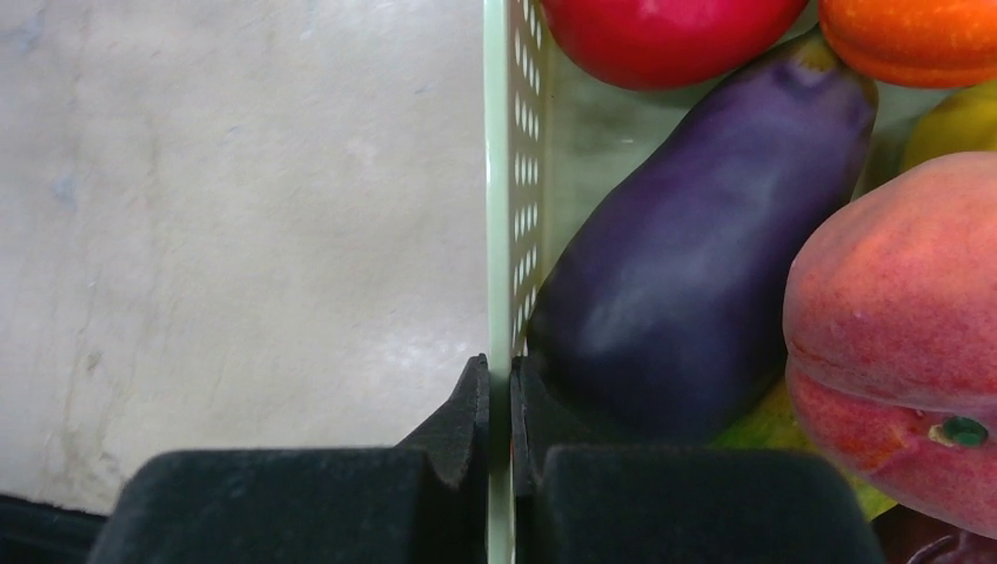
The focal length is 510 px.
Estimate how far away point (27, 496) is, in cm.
28.9
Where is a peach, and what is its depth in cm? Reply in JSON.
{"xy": [891, 284], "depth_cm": 9.2}
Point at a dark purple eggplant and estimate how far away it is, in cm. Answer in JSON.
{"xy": [655, 346], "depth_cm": 12.9}
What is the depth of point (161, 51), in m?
0.222
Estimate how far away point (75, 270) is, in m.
0.252
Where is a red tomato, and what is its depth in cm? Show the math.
Position in the image: (649, 44)
Endpoints: (560, 45), (771, 45)
Size in pixels = 771 - 560 = 211 px
Physical size ~ 5.7 cm
Distance = focal length * physical size / size in pixels = 510 * 5.7 / 211 = 13.8 cm
